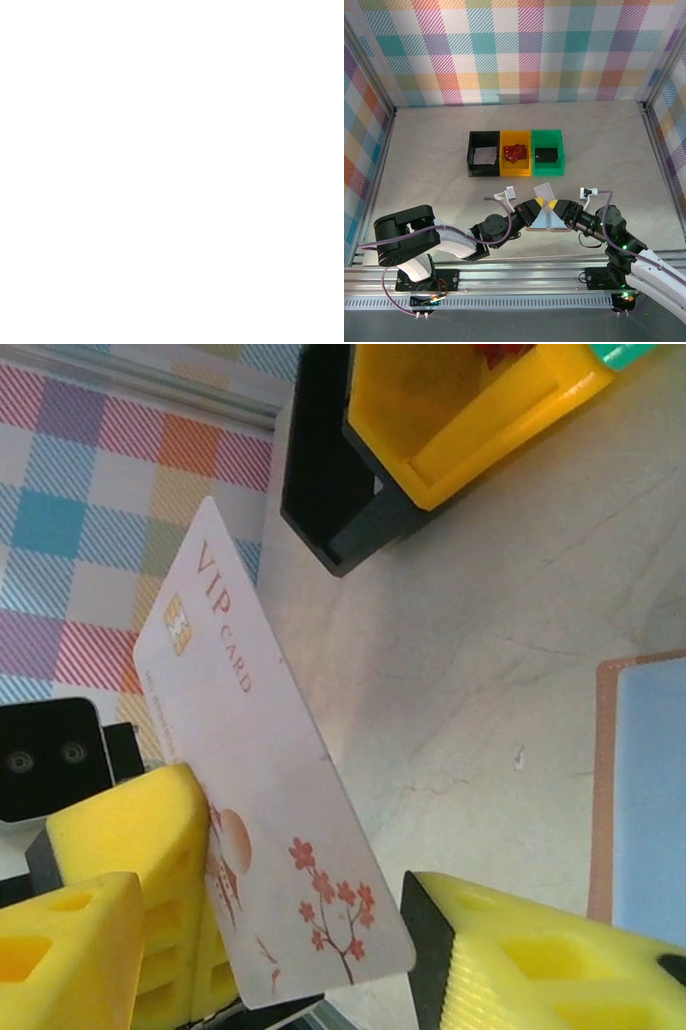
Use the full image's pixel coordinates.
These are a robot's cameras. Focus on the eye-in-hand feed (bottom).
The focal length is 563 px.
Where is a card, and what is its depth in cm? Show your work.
Location: (243, 775)
Edges: (160, 591), (335, 988)
Size in pixels = √((335 − 160)² + (988 − 591)²) = 434 px
Real size ≈ 8.5 cm
Depth = focal length × real size / size in pixels = 563 × 8.5 / 434 = 11.0 cm
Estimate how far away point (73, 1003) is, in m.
0.064
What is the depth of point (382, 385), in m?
0.309
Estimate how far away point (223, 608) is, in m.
0.103
